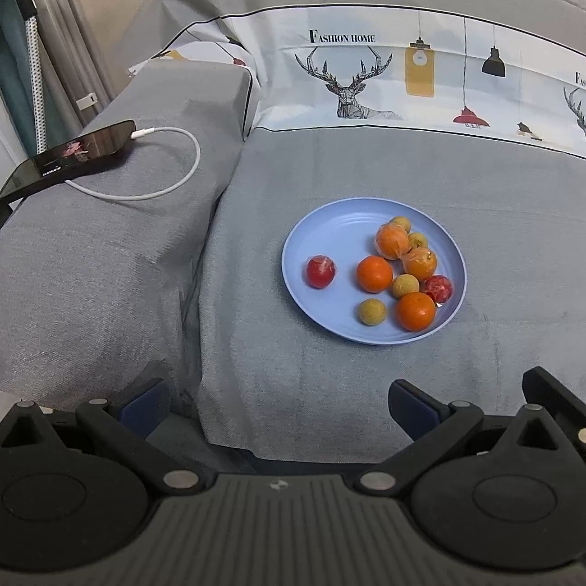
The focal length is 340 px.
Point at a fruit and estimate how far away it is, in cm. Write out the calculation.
Location: (398, 275)
Opposite edges: (390, 290), (418, 280)
Span in pixels = √((418 - 390)² + (290 - 280)²) = 30 px
Physical span ≈ 3.0 cm
Distance = focal length · physical span / span in pixels = 340 · 3.0 / 30 = 34.0 cm
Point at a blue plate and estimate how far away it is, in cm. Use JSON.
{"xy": [331, 230], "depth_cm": 38.6}
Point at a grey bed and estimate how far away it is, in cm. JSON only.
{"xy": [516, 216], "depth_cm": 38.2}
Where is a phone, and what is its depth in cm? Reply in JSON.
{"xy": [66, 157], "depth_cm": 26.4}
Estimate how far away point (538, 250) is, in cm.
34.5
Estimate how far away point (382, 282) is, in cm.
32.4
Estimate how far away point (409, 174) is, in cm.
44.8
